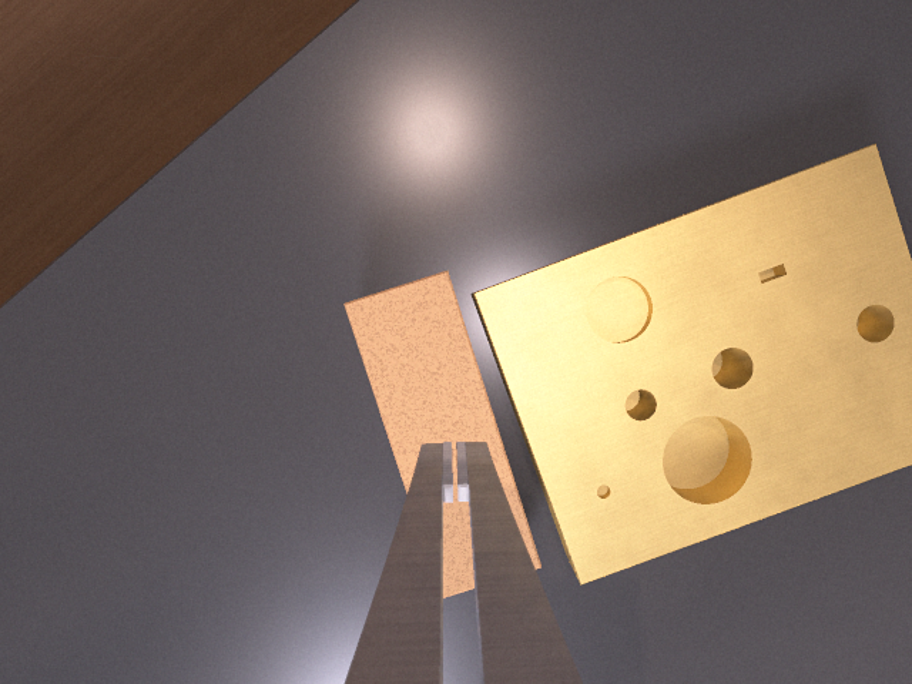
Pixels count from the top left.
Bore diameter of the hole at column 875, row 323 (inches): 0.6 in
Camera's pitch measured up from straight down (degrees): 4 degrees
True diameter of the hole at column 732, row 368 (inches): 0.7 in
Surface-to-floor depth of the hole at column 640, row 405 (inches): 0.9 in
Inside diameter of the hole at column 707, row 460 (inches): 1.5 in
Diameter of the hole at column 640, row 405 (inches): 0.5 in
